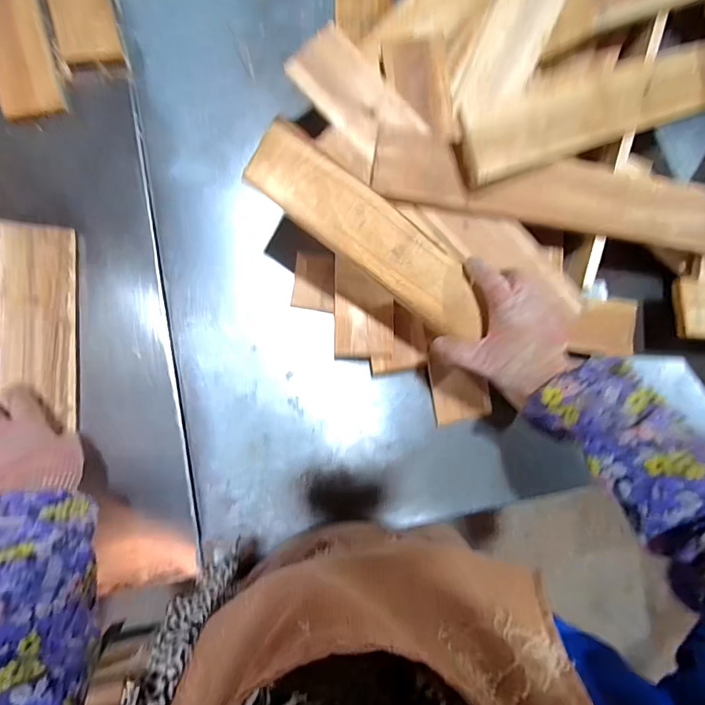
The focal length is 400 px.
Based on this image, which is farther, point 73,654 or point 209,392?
point 209,392

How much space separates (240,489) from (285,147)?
1.430 ft

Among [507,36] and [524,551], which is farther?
[524,551]

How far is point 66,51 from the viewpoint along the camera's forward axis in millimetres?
542

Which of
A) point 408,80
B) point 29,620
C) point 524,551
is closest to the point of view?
point 29,620

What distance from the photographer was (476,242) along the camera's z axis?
1.718 ft

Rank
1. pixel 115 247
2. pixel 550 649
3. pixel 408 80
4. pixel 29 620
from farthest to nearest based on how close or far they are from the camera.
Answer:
1. pixel 115 247
2. pixel 408 80
3. pixel 29 620
4. pixel 550 649

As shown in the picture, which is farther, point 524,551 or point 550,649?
point 524,551

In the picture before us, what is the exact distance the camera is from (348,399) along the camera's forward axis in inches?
23.14

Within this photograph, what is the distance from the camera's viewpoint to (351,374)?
0.588 m

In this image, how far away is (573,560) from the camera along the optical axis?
123.3 centimetres

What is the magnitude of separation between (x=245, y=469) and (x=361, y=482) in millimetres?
165

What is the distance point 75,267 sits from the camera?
21.38 inches

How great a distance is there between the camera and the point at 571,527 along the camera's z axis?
48.77 inches

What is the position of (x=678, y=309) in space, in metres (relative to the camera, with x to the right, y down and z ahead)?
(0.451, -0.060, 0.555)

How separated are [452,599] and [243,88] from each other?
2.192ft

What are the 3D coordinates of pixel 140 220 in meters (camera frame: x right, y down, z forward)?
(-0.294, -0.184, 0.558)

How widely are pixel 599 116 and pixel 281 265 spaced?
18.03 inches

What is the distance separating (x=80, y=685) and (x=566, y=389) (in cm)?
48.2

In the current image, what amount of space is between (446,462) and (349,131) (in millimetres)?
463

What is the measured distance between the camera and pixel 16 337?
49.7 centimetres

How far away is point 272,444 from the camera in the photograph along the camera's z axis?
1.872 feet

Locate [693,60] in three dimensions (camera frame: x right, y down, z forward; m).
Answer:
(0.461, -0.395, 0.544)
